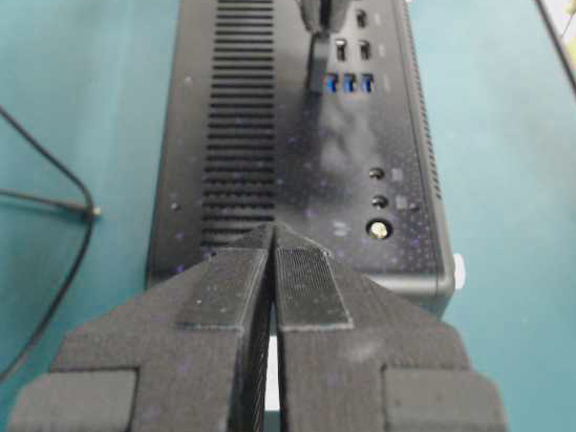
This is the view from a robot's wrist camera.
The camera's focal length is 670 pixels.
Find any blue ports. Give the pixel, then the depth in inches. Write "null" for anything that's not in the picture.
column 349, row 81, 13 in
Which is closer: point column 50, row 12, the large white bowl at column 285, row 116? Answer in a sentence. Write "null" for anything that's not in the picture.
null
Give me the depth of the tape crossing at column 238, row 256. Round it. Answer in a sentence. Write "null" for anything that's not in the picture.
null
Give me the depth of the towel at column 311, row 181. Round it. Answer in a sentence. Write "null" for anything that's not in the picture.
null
